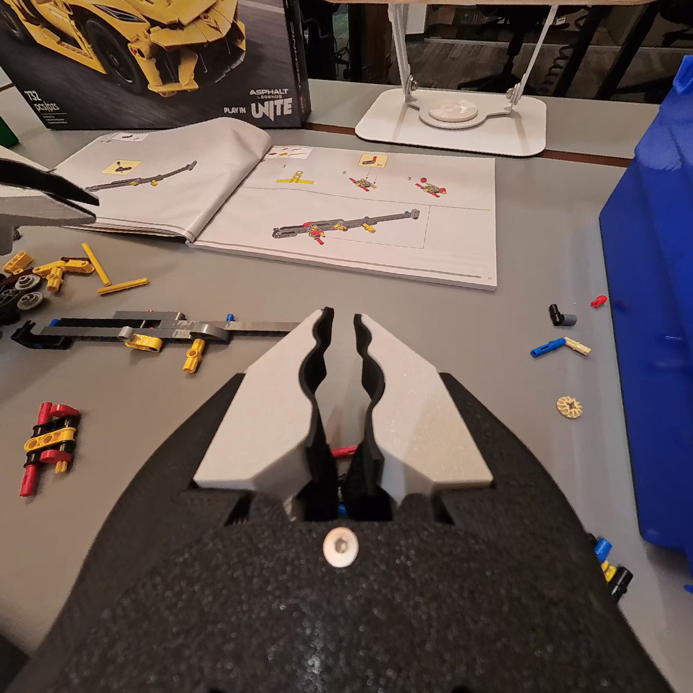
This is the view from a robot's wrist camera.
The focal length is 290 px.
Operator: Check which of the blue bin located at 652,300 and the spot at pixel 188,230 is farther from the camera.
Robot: The farther one is the spot at pixel 188,230.
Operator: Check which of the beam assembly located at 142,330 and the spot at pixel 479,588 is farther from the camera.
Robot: The farther one is the beam assembly located at 142,330.
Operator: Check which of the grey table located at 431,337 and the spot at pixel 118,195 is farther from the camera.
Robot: The farther one is the spot at pixel 118,195.
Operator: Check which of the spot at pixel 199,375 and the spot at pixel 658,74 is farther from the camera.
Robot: The farther one is the spot at pixel 658,74.
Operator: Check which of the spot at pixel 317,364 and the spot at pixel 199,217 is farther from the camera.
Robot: The farther one is the spot at pixel 199,217.
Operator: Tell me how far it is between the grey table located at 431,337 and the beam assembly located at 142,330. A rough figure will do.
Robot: I get 208 mm.
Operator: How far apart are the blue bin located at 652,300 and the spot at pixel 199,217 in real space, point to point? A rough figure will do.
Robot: Close to 343 mm.
